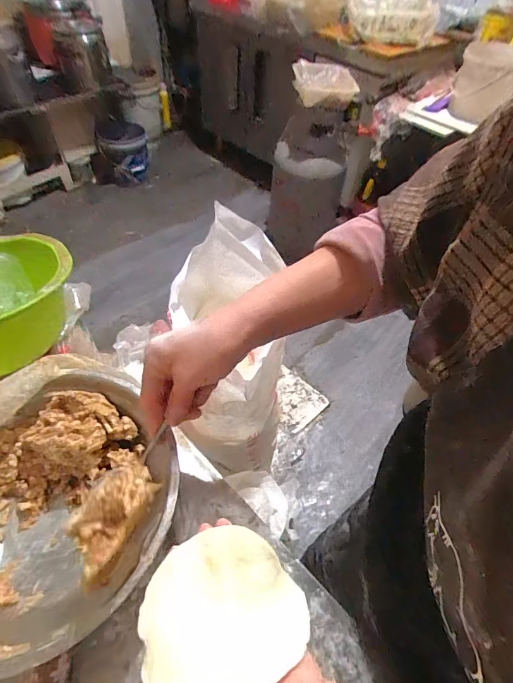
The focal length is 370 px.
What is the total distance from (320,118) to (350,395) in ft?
3.291

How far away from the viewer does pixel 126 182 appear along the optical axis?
81.30 inches

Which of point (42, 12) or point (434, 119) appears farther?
point (434, 119)

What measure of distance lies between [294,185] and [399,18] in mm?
705

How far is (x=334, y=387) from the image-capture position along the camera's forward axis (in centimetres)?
135.3

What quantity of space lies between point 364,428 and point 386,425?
8.3 centimetres

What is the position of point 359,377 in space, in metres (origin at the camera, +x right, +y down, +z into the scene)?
(0.377, 0.131, 1.363)

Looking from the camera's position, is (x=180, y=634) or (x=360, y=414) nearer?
(x=180, y=634)

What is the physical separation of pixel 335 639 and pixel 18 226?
6.753ft

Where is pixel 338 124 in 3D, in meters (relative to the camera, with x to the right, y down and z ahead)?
(0.305, -0.804, 1.375)

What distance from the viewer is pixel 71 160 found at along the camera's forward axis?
1.764m

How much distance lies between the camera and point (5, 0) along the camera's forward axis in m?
1.039

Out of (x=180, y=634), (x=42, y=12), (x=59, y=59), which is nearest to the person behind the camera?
(x=180, y=634)

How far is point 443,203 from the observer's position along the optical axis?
272mm

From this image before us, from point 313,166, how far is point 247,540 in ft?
4.758

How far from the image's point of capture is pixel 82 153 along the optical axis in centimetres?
177.5

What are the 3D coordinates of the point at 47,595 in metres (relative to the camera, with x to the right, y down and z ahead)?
(-0.178, 0.217, 0.317)

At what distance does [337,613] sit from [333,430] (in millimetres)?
954

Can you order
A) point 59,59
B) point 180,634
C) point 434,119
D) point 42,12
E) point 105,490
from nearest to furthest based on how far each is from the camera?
point 180,634 < point 105,490 < point 42,12 < point 434,119 < point 59,59

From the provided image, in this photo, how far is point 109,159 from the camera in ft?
6.045

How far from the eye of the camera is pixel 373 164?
1.517 m

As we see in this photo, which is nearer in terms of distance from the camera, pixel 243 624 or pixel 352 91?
pixel 243 624

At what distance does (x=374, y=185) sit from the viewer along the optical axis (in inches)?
63.11
